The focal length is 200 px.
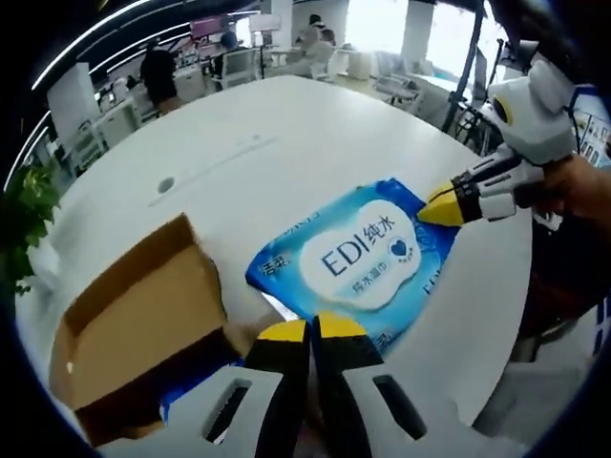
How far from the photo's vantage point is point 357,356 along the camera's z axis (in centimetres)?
6.6

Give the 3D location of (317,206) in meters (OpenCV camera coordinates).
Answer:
(0.006, -0.028, 0.275)

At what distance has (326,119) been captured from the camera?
0.447 m

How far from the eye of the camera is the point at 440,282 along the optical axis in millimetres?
207

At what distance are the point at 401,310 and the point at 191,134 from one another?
1.901 ft

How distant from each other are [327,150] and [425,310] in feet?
1.018

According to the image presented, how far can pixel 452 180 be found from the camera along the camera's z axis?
164 mm

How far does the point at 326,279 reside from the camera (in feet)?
0.440

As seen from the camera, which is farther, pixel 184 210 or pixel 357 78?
pixel 357 78

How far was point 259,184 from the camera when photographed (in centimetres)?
29.9

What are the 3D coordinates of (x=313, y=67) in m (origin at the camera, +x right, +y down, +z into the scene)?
(0.009, -2.412, 2.338)

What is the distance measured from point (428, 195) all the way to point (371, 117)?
0.302 metres

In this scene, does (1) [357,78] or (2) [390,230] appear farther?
(1) [357,78]

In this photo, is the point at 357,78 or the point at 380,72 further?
the point at 357,78

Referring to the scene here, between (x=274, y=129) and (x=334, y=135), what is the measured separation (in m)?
0.137

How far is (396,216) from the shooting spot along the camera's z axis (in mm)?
175

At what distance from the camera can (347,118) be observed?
18.01 inches
